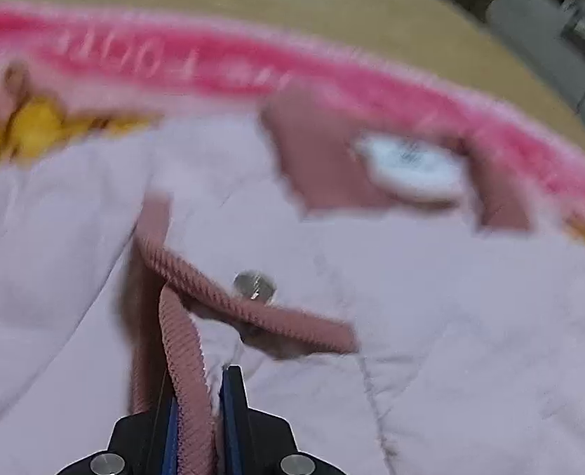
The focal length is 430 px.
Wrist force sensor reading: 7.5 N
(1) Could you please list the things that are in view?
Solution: White garment, pink trim, metal snap, pink patterned cloth, gripper tips
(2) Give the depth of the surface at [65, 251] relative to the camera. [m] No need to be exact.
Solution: approximately 0.17 m
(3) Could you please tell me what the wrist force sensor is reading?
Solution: The wrist force sensor is reading 7.5 N.
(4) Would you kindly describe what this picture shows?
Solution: A white garment with dusty pink trim lies on a bright pink patterned cloth, with the dark tips of a gripper reaching in at the bottom.
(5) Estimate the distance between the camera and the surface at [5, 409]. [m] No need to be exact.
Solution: approximately 0.11 m
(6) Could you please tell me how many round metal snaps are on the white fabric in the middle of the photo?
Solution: There is one round metal snap on the white fabric.
